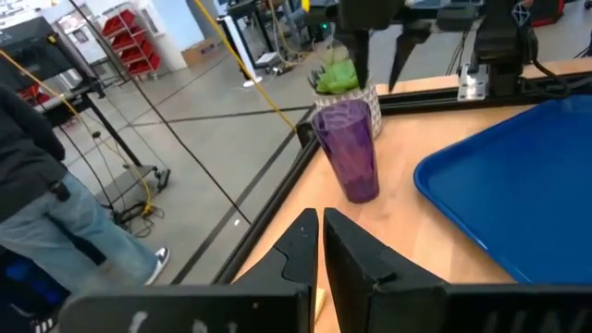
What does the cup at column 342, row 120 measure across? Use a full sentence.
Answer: A grasp on the cup at column 342, row 120 requires a jaw opening of about 7.4 centimeters.
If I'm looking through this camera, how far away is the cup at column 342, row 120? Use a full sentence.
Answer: The cup at column 342, row 120 has a depth from the camera of 48.2 centimeters.
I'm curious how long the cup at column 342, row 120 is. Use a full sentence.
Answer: The longest side of the cup at column 342, row 120 is approximately 17.1 centimeters.
